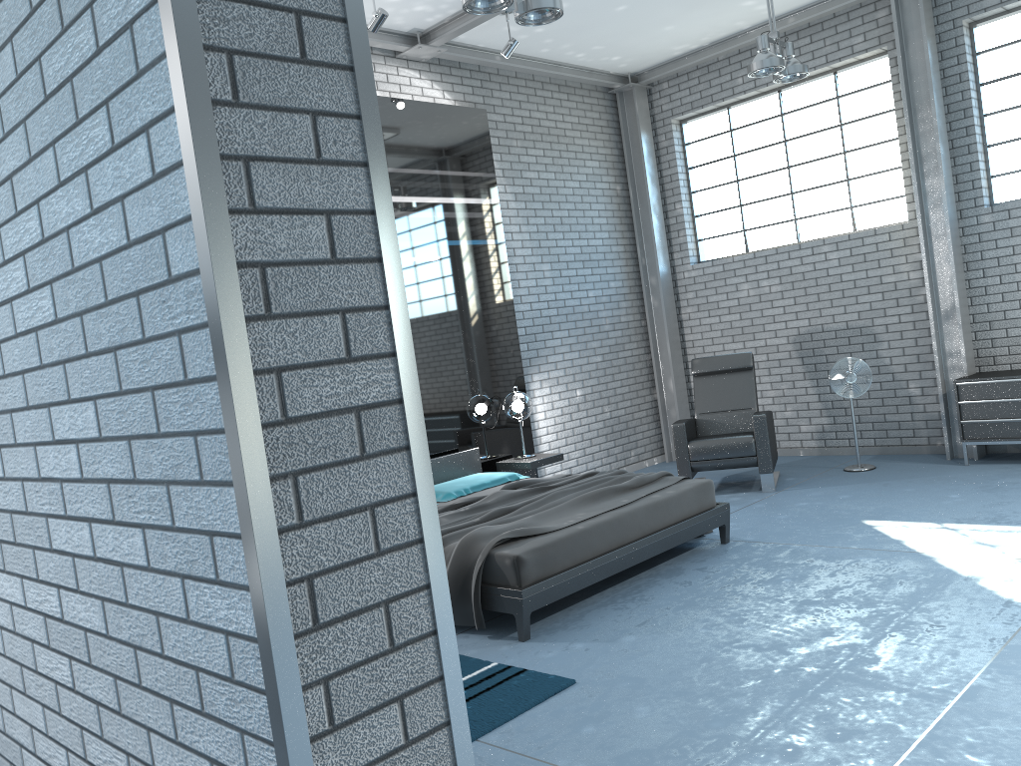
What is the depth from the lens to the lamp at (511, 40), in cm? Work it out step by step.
Opposite edges: (509, 13), (503, 58)
Physical size parallel to the image plane ≈ 35.2 cm
Size in the image = sqrt((509 - 503)^2 + (58 - 13)^2) = 45 px
Focal length ≈ 880 px
Distance = focal length * physical size / size in the image = 880 * 35.2 / 45 = 688.4 cm
